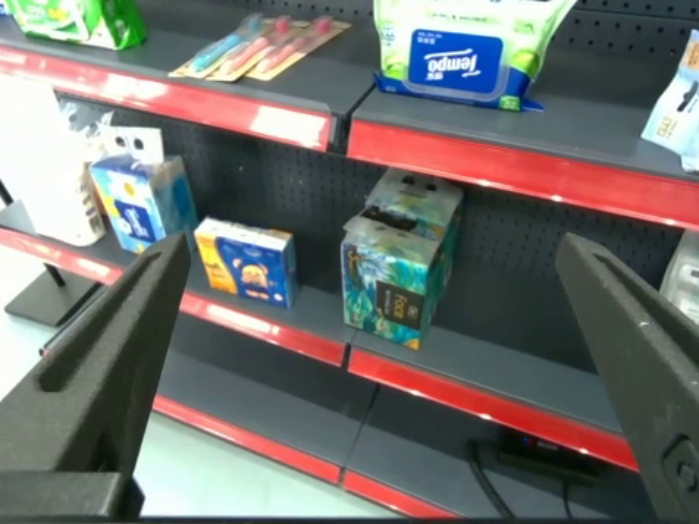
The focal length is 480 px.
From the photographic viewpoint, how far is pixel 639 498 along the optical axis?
0.938 m

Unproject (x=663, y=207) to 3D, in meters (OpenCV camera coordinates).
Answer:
(0.283, -0.049, 0.438)

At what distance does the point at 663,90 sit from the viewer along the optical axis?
22.05 inches

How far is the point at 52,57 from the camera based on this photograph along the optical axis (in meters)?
0.603

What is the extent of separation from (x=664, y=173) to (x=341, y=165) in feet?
1.691

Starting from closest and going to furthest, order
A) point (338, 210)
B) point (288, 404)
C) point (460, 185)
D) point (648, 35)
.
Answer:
point (648, 35) < point (460, 185) < point (338, 210) < point (288, 404)

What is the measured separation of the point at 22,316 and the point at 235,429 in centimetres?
73.5

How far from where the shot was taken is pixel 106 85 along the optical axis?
0.590 m

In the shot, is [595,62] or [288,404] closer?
[595,62]

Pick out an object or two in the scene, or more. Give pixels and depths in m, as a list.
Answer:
- blue box (143, 203): 0.780 m
- teal box (401, 262): 0.648 m
- shelf (532, 166): 0.463 m
- yellow-and-blue box (247, 262): 0.753 m

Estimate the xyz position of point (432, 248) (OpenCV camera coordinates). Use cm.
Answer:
(11.3, -1.7, 65.9)

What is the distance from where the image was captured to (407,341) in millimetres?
751

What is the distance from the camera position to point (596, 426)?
26.64 inches

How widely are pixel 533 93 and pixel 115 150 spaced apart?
0.650 metres

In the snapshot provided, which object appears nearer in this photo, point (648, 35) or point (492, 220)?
point (648, 35)

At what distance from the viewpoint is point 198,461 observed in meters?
1.019

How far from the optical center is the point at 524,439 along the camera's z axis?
3.242 ft

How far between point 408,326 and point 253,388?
487 millimetres
